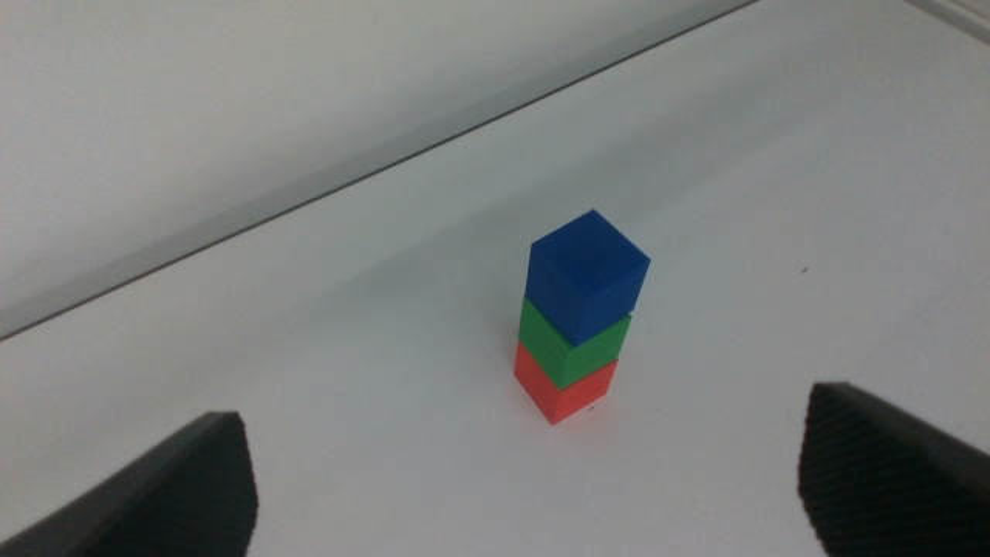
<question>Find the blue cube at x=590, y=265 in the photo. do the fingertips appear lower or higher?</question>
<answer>lower</answer>
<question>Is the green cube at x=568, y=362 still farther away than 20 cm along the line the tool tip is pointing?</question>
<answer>yes</answer>
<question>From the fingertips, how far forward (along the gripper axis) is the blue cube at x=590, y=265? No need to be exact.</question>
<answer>27 cm</answer>
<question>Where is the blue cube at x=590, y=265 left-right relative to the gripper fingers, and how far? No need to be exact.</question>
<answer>right: 5 cm</answer>
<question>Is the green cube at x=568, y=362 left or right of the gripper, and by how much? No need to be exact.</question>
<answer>right: 4 cm</answer>
